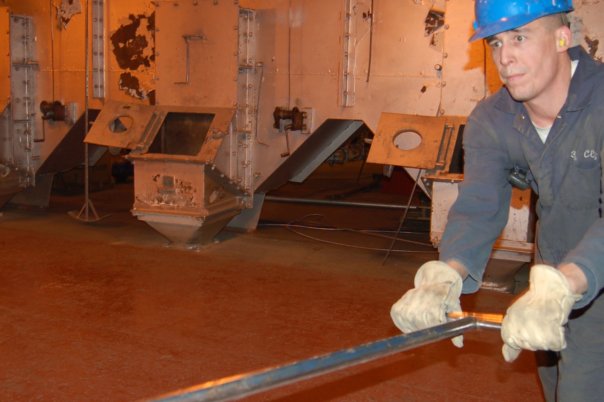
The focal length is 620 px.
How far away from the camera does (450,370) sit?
109 inches

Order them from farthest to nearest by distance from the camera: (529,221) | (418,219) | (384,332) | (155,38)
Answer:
(418,219) → (155,38) → (529,221) → (384,332)

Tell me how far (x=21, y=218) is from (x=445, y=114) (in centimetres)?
389

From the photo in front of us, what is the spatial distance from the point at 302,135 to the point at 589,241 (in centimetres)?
371

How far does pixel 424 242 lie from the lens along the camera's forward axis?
5.21 metres

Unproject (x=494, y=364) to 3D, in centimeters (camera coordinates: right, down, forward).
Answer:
(87, 74, 283)

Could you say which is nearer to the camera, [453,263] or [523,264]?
[453,263]

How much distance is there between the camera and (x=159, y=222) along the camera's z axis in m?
4.67

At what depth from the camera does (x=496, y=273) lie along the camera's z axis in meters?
3.94

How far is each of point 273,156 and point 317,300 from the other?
1.77m

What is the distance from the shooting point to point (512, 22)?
163 centimetres

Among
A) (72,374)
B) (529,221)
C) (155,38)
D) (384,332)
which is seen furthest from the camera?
(155,38)

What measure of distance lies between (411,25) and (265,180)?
1665 millimetres

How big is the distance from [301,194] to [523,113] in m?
6.15

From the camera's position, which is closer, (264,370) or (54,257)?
(264,370)

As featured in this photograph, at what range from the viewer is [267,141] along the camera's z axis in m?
5.08

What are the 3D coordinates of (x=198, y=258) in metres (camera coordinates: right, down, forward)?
(-0.75, 0.42, 4.47)

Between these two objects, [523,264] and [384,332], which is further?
[523,264]

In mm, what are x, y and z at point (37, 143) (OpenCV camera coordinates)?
(-2521, -548, 5879)

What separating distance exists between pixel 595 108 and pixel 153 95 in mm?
4284

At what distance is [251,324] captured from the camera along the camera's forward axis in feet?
10.5

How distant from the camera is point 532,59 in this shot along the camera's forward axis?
1641mm

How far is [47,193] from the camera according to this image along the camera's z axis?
6247 millimetres
